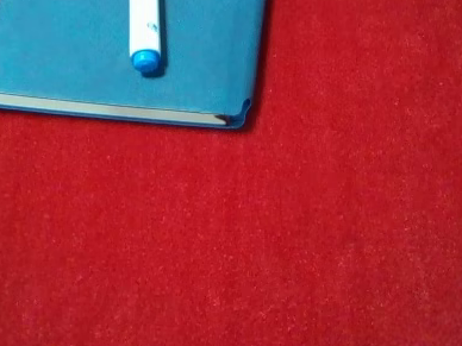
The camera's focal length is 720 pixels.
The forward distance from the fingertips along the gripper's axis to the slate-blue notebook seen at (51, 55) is 27.2cm.
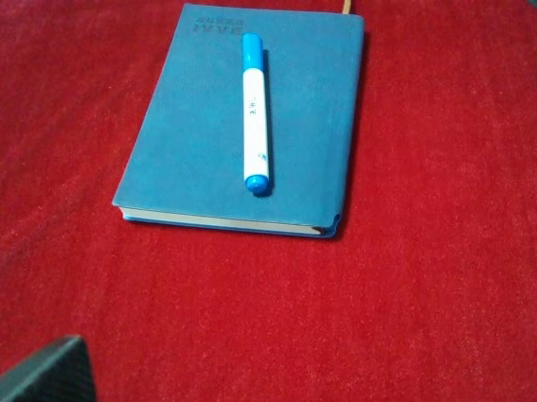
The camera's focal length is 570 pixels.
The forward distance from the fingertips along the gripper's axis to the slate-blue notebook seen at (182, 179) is 27.2cm.
